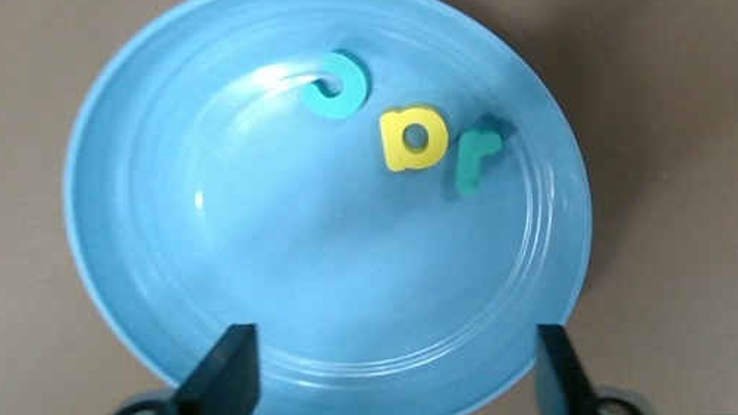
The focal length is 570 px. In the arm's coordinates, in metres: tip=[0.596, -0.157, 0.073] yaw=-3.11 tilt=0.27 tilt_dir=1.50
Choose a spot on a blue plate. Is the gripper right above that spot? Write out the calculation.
Blue plate: pixel (228, 204)
Spot straight below the gripper: (412, 220)
Gap right in the image ≈ -0.076 m
Gap up in the image ≈ 0.007 m
Image right, in the arm's axes = (cos(yaw), sin(yaw)) = (cos(-3.11), sin(-3.11)) = (-1.000, -0.032)
Image up, in the arm's axes = (-sin(yaw), cos(yaw)) = (0.032, -1.000)
Move = gap right × image right + gap up × image up = -0.076 × (-1.000, -0.032) + 0.007 × (0.032, -1.000) = (0.076, -0.005) m
New position = tip + move = (0.596, -0.157) + (0.076, -0.005) = (0.672, -0.162) m
Length of the move = √(0.076² + (-0.005)²) = 0.076 m
Lined up (within 0.02 m)? 0.076 ≥ 0.02, so no
